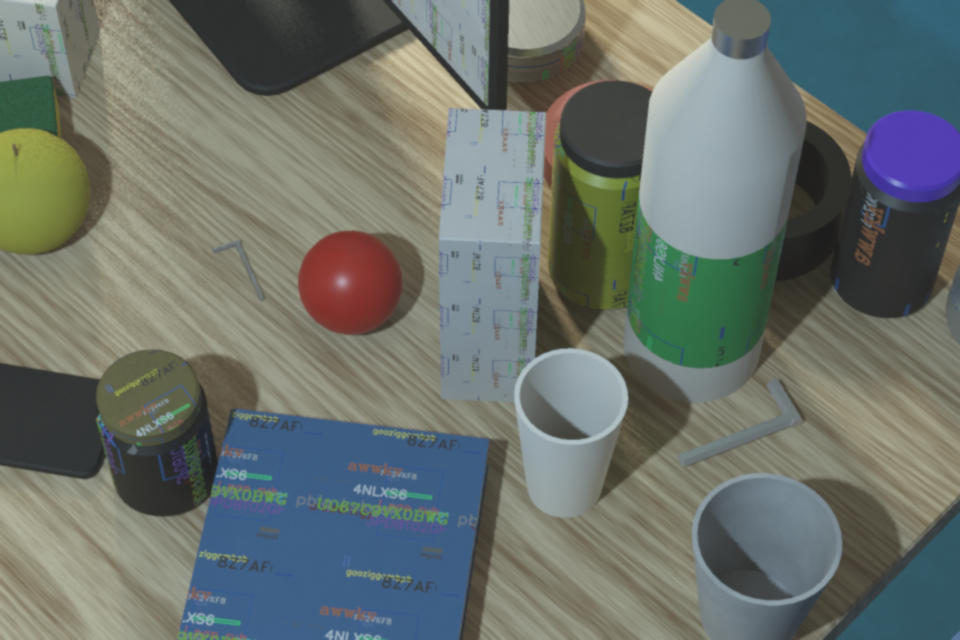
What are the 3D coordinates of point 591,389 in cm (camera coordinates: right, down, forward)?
(6.6, 4.1, 131.0)

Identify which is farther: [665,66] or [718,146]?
[665,66]

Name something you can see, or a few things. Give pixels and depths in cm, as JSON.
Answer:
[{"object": "cup", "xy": [568, 411], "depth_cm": 133.3}]

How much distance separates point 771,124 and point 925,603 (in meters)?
1.10

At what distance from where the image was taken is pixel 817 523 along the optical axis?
125.6cm

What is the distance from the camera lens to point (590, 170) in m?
1.32

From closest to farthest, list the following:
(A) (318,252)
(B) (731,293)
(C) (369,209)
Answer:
(B) (731,293), (A) (318,252), (C) (369,209)

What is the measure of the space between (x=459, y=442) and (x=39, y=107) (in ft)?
1.27

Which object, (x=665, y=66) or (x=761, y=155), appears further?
(x=665, y=66)

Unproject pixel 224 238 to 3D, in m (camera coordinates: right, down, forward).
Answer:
(-0.170, -0.054, 1.463)

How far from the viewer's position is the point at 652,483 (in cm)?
135.9

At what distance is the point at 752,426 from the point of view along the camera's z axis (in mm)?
1374

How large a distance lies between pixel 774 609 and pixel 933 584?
1026mm

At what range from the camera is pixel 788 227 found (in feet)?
4.63

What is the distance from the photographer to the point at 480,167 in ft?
4.20

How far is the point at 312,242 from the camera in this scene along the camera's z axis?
4.795 ft

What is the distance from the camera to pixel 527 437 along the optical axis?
127.5cm

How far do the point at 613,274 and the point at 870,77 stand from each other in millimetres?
1258
